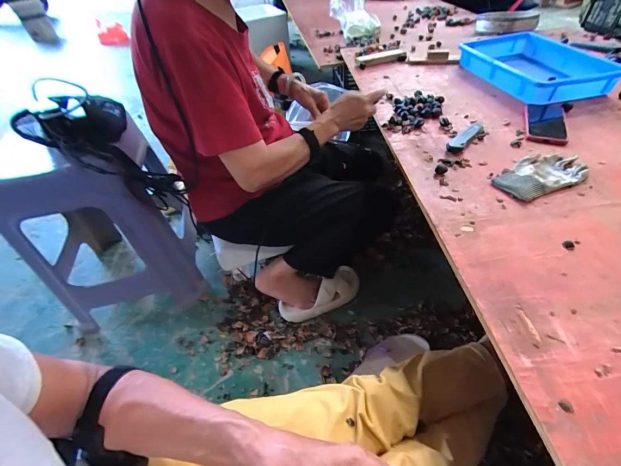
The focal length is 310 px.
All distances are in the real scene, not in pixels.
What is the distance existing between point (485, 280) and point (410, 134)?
426mm

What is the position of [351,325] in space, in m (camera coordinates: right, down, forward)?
(0.111, 0.252, 0.829)

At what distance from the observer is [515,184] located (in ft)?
1.804

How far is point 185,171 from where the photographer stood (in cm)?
67.1

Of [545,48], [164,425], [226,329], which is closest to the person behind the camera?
[164,425]

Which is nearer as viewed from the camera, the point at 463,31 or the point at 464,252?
the point at 464,252

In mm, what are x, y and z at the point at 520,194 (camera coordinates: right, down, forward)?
(371, -69, 538)

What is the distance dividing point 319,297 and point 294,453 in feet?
1.989

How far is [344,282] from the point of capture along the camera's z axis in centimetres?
86.1

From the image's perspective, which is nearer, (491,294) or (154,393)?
(154,393)

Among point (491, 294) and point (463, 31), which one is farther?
point (463, 31)

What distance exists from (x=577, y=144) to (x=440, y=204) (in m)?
0.378

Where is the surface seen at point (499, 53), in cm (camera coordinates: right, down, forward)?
(63.7, -60.4, 102.8)

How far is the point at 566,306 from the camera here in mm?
388

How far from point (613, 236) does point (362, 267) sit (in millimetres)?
586

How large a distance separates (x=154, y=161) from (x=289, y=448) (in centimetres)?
82.3

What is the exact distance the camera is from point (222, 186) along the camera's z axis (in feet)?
2.230

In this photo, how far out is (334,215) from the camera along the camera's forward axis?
71.7 centimetres

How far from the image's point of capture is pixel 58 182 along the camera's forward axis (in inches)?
24.27

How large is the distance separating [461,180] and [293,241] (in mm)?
400

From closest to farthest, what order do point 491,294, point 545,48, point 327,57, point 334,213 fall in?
point 491,294, point 334,213, point 545,48, point 327,57

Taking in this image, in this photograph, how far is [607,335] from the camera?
1.183ft

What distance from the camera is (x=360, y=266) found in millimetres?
961
